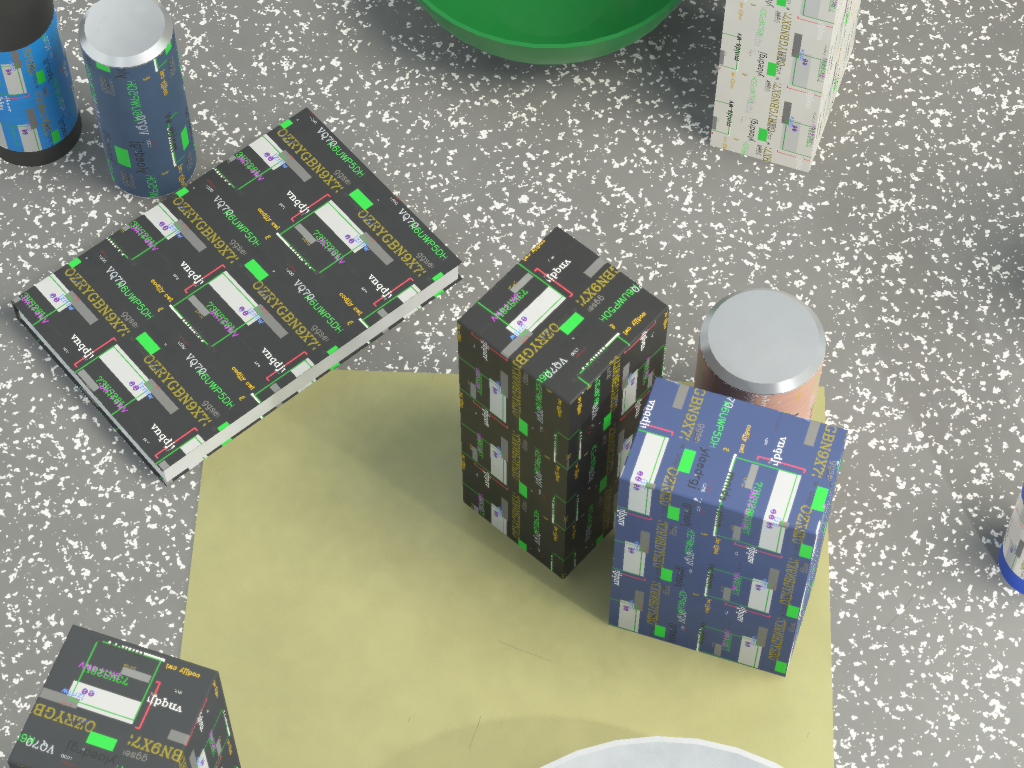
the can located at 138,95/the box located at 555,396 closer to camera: The box.
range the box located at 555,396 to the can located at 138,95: 1 ft.
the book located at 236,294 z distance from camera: 5 ft.
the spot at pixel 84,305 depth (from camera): 5 ft.
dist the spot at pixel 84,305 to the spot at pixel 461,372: 1 ft.
